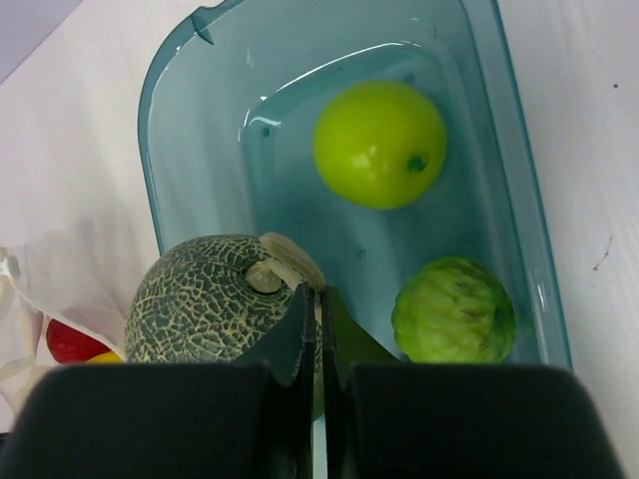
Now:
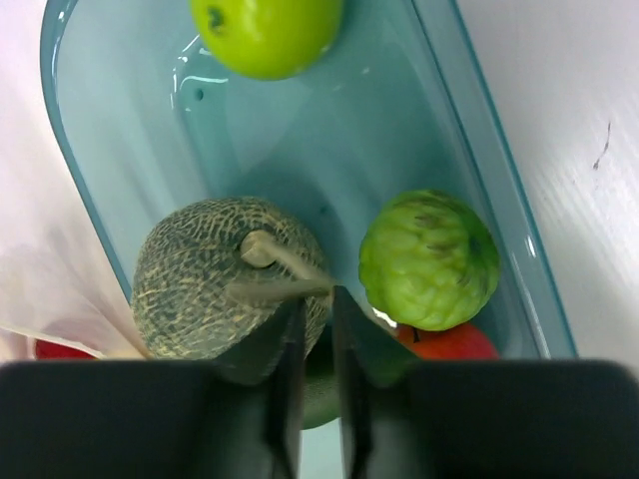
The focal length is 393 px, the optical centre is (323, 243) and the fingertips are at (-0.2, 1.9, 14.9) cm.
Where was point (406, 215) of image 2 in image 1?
[446, 279]
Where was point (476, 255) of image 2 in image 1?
[498, 326]
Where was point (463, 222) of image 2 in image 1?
[493, 296]
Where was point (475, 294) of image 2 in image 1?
[491, 359]
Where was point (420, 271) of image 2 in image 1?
[450, 329]
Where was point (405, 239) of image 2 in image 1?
[443, 300]
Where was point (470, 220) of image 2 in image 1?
[499, 294]
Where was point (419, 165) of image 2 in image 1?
[456, 234]
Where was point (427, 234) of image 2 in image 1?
[462, 299]
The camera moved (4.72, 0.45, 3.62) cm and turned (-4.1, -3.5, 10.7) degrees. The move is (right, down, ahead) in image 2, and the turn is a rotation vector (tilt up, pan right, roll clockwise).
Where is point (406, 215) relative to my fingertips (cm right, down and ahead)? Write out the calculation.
In image 1: (446, 279)
Lens distortion: small
With the camera's turn undone = (446, 279) rotated by (4.1, 3.5, -10.7) degrees = (475, 225)
Parallax in x = 475 - 406 = 69 px
Pixels from centre = 475 - 323 = 152 px
Depth = (focal length * move right - pixels from centre * move ahead) / parallax = (393 * 4.72 - 152 * 3.62) / 69 = (1854.96 - 550.24) / 69 = 1304.72 / 69 = 18.9 cm
Right of the camera = (x - centre x) * depth / focal length = (406 - 323) * 18.9 / 393 = 4.0 cm
Down from the camera = (y - centre y) * depth / focal length = (215 - 243) * 18.9 / 393 = -1.3 cm
From the fingertips = (right, down, depth) - fingertips = (4.0, -1.3, 18.9) - (-0.2, 1.9, 14.9) = (4.2, -3.2, 4.0) cm
Between the fingers? no
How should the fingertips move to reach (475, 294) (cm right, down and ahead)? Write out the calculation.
In image 1: (491, 359)
Lens distortion: small
With the camera's turn undone = (491, 359) rotated by (4.1, 3.5, -10.7) degrees = (534, 297)
Parallax in x = 534 - 475 = 59 px
Pixels from centre = 534 - 323 = 211 px
Depth = (focal length * move right - pixels from centre * move ahead) / parallax = (393 * 4.72 - 211 * 3.62) / 59 = (1854.96 - 763.82) / 59 = 1091.14 / 59 = 18.5 cm
Right of the camera = (x - centre x) * depth / focal length = (475 - 323) * 18.5 / 393 = 7.2 cm
Down from the camera = (y - centre y) * depth / focal length = (294 - 243) * 18.5 / 393 = 2.4 cm
From the fingertips = (right, down, depth) - fingertips = (7.2, 2.4, 18.5) - (-0.2, 1.9, 14.9) = (7.4, 0.5, 3.6) cm
Between the fingers? no
